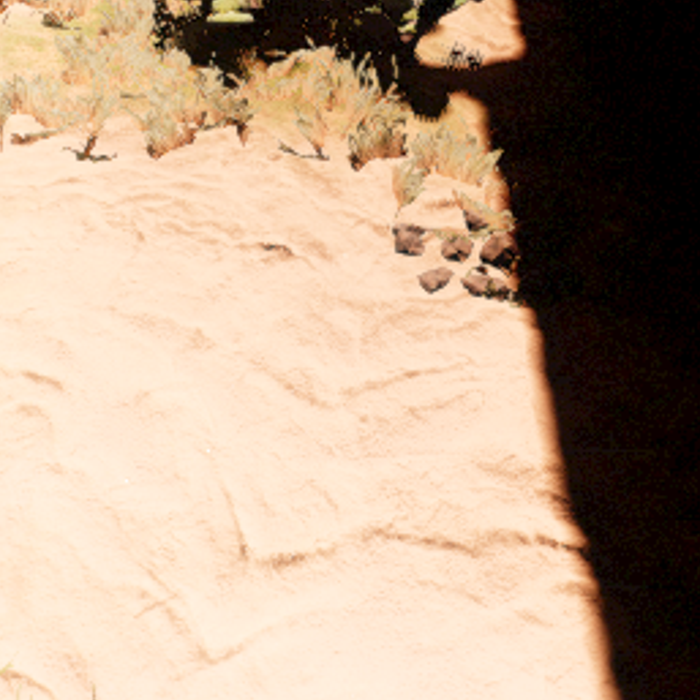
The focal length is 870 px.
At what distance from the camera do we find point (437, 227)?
2.84 metres

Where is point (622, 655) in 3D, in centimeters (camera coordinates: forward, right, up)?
(192, 59, -65)

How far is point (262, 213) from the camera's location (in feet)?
9.39

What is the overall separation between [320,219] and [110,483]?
3.71 feet

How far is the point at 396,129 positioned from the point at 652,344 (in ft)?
4.22

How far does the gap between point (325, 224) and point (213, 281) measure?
446 mm

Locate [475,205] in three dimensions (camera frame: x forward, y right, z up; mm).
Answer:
(2781, 408, 475)

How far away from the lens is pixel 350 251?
276cm

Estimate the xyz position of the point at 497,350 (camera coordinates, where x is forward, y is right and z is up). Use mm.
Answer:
(2497, 425, 8)

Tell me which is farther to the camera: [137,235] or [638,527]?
[137,235]

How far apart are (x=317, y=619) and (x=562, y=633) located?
541 millimetres

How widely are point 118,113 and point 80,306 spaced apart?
3.28 feet

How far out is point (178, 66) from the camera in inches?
133

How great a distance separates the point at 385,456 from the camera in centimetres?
227

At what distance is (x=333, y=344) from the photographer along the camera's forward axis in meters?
2.51

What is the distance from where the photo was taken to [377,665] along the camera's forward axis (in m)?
1.91

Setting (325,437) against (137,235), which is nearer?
(325,437)

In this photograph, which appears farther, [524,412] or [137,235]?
[137,235]

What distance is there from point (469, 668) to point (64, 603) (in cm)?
88

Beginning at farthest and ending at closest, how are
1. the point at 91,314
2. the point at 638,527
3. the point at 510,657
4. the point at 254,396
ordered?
the point at 91,314
the point at 254,396
the point at 638,527
the point at 510,657

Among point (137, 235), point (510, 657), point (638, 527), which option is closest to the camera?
point (510, 657)

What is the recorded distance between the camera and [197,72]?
3.33 m

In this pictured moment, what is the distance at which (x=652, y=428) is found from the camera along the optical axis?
7.70 feet
